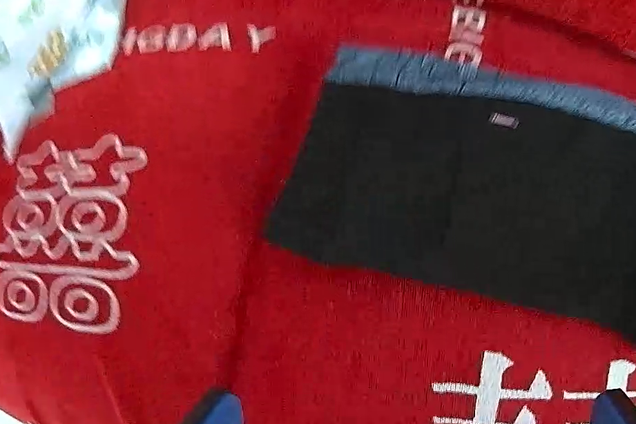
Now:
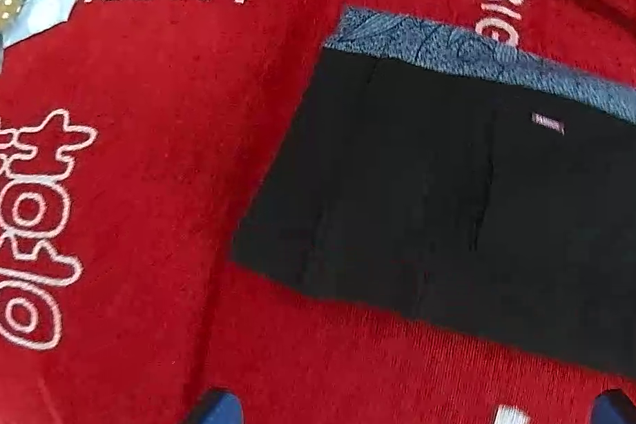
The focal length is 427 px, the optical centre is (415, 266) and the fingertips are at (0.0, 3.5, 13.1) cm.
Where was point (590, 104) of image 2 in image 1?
[537, 103]
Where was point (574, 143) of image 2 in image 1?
[530, 135]
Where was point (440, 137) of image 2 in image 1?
[418, 140]
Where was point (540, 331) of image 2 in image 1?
[511, 282]
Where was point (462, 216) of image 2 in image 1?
[440, 201]
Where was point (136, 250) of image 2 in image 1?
[184, 244]
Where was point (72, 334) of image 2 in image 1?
[129, 317]
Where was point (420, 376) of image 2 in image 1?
[418, 327]
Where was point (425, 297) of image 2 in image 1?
[419, 263]
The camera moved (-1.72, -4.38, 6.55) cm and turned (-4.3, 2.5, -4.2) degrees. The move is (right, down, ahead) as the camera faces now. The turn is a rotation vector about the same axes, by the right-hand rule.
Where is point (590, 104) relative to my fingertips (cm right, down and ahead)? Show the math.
Match in image 1: (537, 103)
Lens distortion: too large to triangulate
Estimated depth ≈ 25.1 cm
Right of the camera ≈ 11.5 cm
Down from the camera ≈ -10.7 cm
From the fingertips = (right, down, depth) - fingertips = (11.5, -10.7, 25.1) - (0.0, 3.5, 13.1) = (11.5, -14.2, 12.0) cm
Is that point where the fingertips would close? no
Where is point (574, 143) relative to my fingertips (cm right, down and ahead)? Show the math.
Match in image 1: (530, 135)
Lens distortion: too large to triangulate
Estimated depth ≈ 24.7 cm
Right of the camera ≈ 10.0 cm
Down from the camera ≈ -7.7 cm
From the fingertips = (right, down, depth) - fingertips = (10.0, -7.7, 24.7) - (0.0, 3.5, 13.1) = (10.0, -11.2, 11.6) cm
Is that point where the fingertips would close? no
